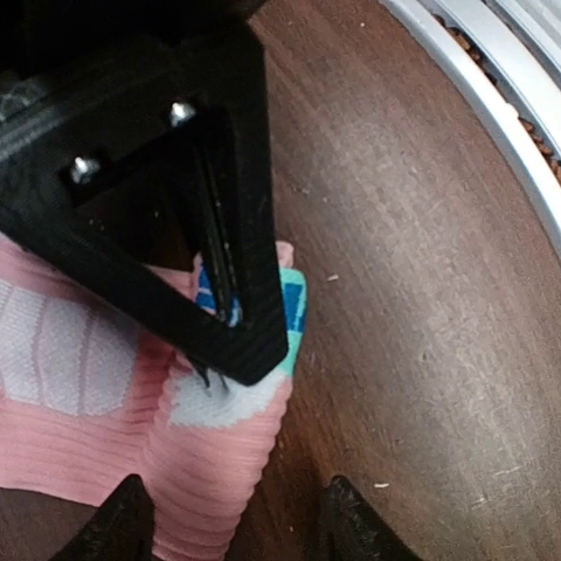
Shift needed to aim at the metal rail at [501, 105], excluding any forward motion?
(A) 3.8 inches left / 4.1 inches down (B) 3.8 inches right / 4.1 inches down (C) 3.8 inches right / 4.1 inches up (D) 3.8 inches left / 4.1 inches up
C
Shift needed to aim at the small roll at [209, 468], excluding any forward motion?
0.3 inches left / 0.1 inches up
What advance is still needed to bring the fingertips level with the small roll at [209, 468]?
0.3 inches
How much more forward travel do the fingers need to be level with the metal rail at [501, 105]?
(A) 4.5 inches (B) 2.6 inches
B
